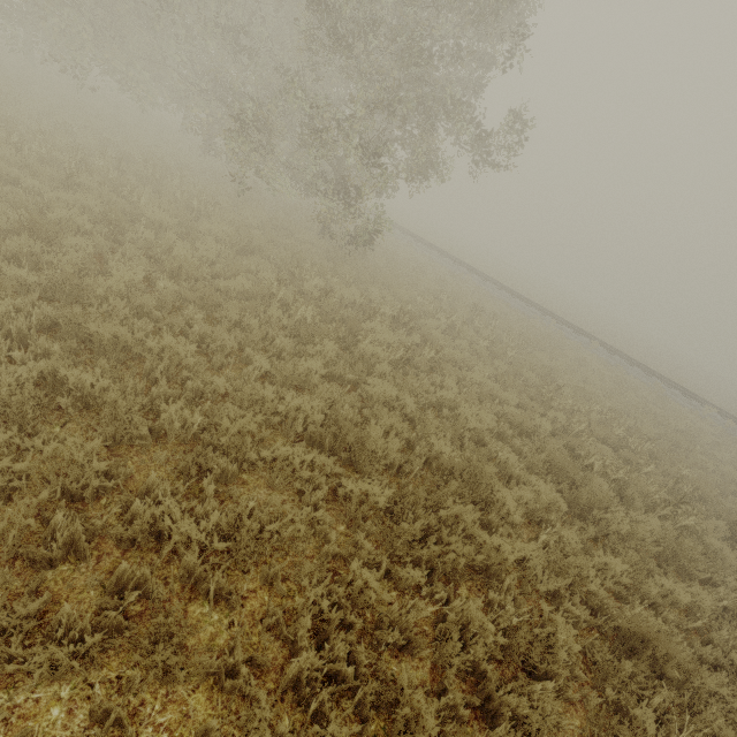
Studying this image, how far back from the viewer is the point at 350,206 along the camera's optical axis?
12.4 metres

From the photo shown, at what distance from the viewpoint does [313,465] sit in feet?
15.2

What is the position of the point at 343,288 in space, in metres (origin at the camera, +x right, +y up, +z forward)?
(-0.67, 2.17, 10.01)

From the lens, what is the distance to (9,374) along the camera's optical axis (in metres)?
3.80

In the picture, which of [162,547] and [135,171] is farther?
[135,171]

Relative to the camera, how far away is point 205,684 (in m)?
2.79

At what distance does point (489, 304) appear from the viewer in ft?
58.7

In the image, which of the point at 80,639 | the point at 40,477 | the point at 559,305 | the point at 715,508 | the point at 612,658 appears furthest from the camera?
the point at 559,305

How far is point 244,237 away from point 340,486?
7798mm

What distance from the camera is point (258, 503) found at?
13.9 feet

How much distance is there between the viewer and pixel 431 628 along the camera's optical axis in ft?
12.9

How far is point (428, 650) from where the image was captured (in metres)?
3.43

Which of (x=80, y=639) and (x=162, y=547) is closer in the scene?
(x=80, y=639)

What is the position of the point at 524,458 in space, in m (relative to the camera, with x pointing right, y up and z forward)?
(3.27, -1.90, 7.73)

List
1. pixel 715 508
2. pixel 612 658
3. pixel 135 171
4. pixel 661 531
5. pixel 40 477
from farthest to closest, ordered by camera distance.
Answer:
pixel 135 171, pixel 715 508, pixel 661 531, pixel 612 658, pixel 40 477

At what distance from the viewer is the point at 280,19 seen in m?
15.1

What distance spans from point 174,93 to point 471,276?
17608 millimetres

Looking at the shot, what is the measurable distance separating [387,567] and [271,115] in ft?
42.2

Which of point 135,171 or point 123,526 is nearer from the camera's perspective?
point 123,526

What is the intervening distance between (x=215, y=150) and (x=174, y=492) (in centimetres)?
1629

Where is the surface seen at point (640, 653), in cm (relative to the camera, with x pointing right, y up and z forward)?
(322, -337, 435)

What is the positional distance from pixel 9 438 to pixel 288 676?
348cm

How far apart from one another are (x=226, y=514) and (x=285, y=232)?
38.6ft
